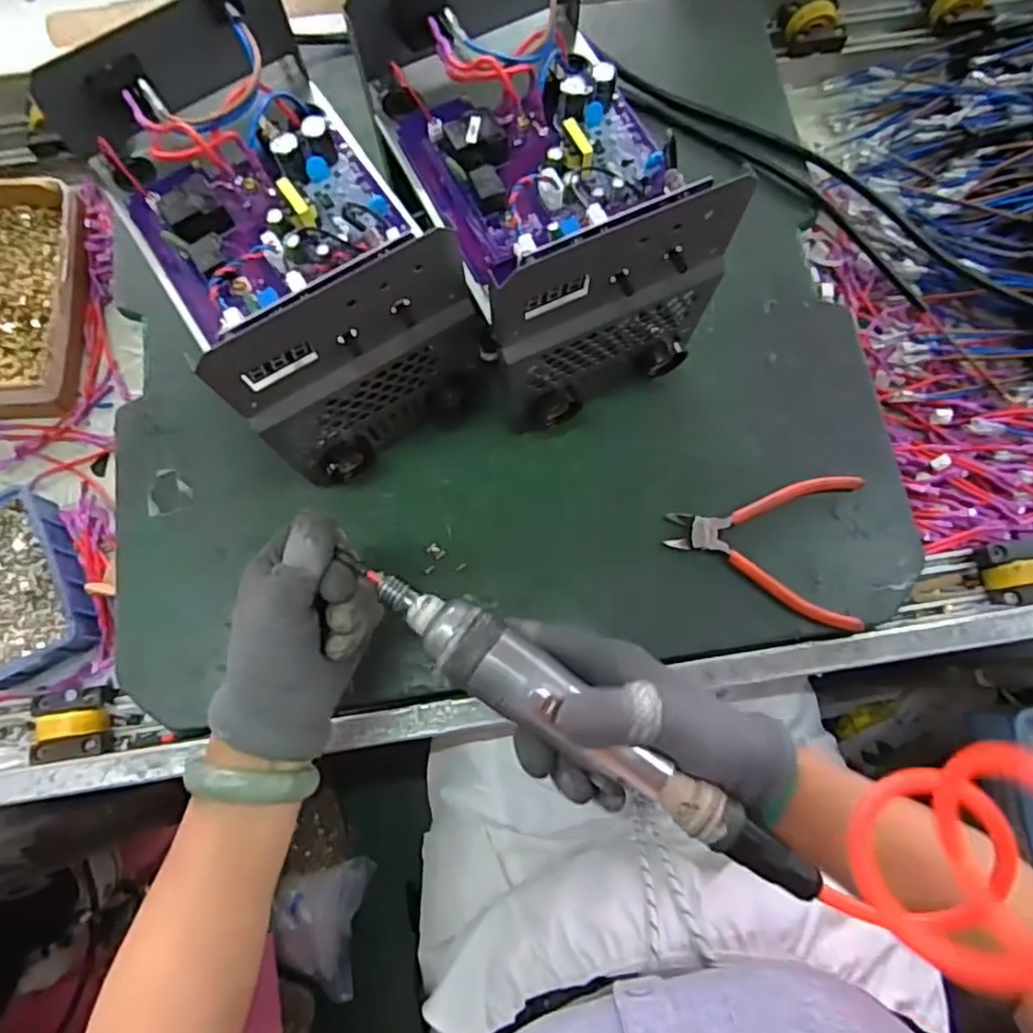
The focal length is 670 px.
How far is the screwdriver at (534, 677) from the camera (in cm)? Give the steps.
Edge pixels: (366, 575), (823, 881)
Actual size parallel to the image plane ≈ 28.3 cm
Size in the image = sqrt((823 - 366)^2 + (881 - 575)^2) = 550 px
Depth = focal length * actual size / size in the image = 670 * 28.3 / 550 = 34.5 cm
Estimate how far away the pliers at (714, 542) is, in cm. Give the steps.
Edge pixels: (665, 517), (864, 629)
Actual size parallel to the image plane ≈ 16.8 cm
Size in the image = sqrt((864 - 665)^2 + (629 - 517)^2) = 228 px
Depth = focal length * actual size / size in the image = 670 * 16.8 / 228 = 49.4 cm
